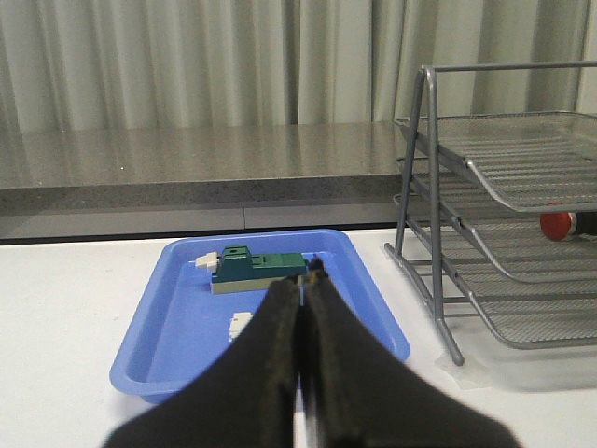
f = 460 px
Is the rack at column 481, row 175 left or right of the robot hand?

right

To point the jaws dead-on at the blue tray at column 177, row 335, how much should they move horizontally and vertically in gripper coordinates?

left by 0.121 m, then down by 0.223 m

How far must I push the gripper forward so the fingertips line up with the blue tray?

0.306 m

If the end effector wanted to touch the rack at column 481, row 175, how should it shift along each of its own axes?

right by 0.159 m, then down by 0.041 m, then forward by 0.276 m

